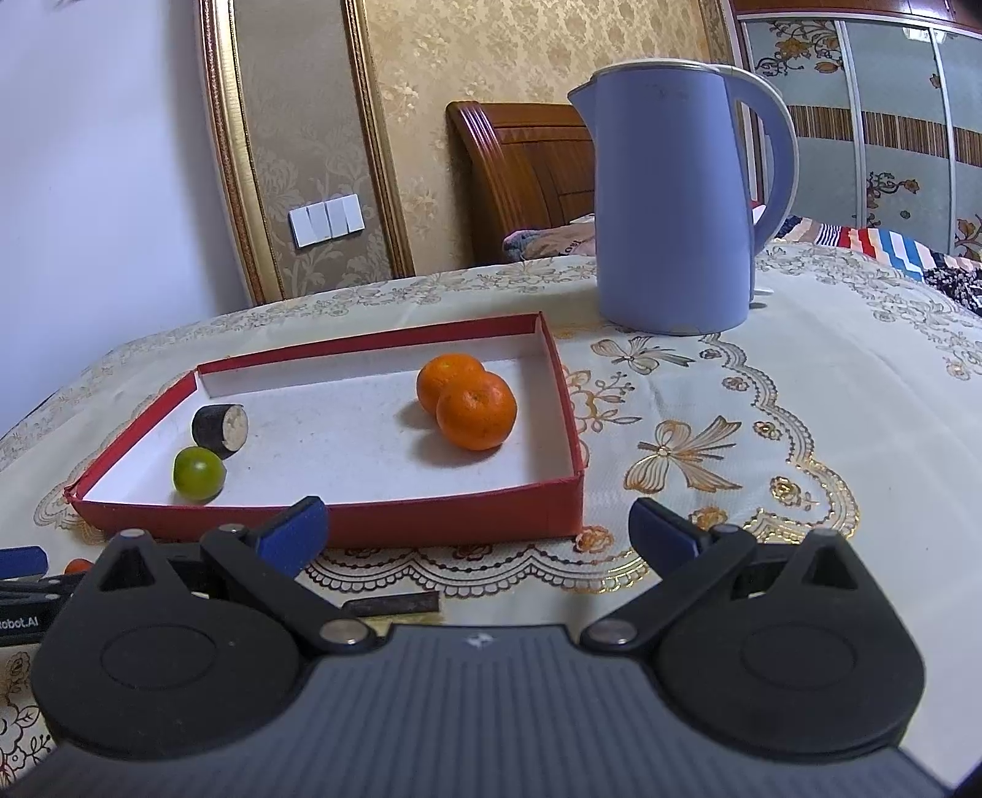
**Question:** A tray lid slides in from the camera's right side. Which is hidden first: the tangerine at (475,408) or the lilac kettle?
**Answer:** the lilac kettle

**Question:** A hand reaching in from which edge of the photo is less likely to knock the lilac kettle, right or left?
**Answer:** left

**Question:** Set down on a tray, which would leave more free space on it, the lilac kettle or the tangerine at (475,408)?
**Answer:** the tangerine

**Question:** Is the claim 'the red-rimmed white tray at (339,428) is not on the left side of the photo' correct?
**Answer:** no

